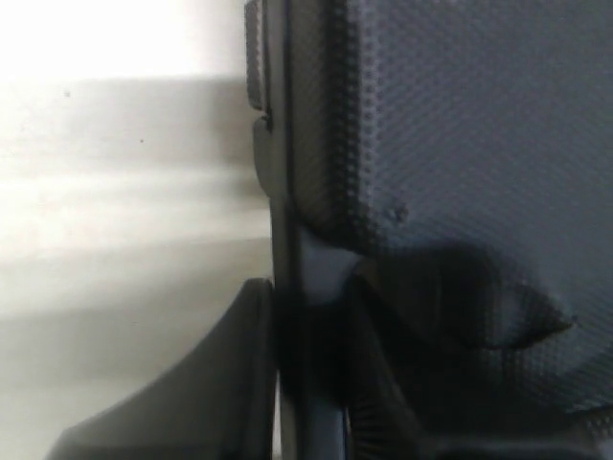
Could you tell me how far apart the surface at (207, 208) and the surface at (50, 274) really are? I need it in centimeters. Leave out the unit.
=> 5.2
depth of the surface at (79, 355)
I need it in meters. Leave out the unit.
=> 0.156
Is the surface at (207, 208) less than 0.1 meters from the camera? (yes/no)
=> No.
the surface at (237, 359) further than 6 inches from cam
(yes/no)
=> No.
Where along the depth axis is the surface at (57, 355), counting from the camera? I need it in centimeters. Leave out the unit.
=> 15.4
